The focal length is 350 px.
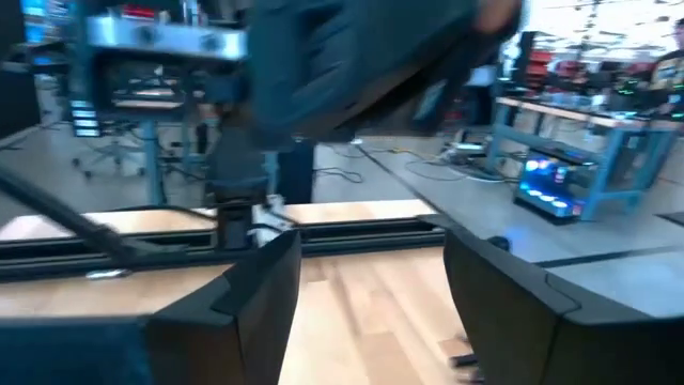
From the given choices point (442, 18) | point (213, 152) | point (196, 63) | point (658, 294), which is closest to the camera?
point (442, 18)

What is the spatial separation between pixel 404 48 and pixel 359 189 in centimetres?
316.1

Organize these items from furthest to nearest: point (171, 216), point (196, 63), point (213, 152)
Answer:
1. point (171, 216)
2. point (213, 152)
3. point (196, 63)

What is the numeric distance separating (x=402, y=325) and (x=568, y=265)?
235.2cm

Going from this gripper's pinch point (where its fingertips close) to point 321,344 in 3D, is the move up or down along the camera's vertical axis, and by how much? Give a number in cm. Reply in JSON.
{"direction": "down", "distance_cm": 15.0}

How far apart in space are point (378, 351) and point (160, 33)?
358 millimetres

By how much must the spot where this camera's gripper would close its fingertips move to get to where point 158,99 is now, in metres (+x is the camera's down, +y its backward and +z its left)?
(-0.053, -0.024, 0.080)

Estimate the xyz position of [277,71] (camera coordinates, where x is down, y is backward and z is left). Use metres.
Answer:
(-0.041, -0.118, 0.021)

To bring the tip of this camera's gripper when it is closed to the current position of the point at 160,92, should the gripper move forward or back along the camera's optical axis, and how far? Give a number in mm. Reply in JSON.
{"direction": "forward", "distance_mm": 23}

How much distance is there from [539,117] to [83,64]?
13.523ft

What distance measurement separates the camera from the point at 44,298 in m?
0.408

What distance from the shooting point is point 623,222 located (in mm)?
3013

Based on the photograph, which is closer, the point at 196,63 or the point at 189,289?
the point at 196,63

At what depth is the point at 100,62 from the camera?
0.402ft

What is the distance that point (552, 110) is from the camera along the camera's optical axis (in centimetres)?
333.0

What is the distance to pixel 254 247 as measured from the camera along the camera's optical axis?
0.518m

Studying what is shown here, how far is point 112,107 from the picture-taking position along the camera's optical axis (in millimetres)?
128

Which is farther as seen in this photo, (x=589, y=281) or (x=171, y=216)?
(x=589, y=281)

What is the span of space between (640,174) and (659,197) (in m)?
0.740

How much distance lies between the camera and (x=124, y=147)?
11.041 ft

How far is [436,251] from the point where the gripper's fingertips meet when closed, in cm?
50.9

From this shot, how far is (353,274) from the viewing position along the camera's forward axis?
1.668 feet

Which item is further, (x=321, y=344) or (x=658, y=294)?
(x=658, y=294)

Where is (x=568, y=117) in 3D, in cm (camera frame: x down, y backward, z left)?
(-69.5, -324.6, -214.4)

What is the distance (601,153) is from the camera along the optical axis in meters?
2.997

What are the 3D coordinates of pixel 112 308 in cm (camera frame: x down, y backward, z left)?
(13.7, -40.3, 26.6)

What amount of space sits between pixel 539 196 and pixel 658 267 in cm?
97.0
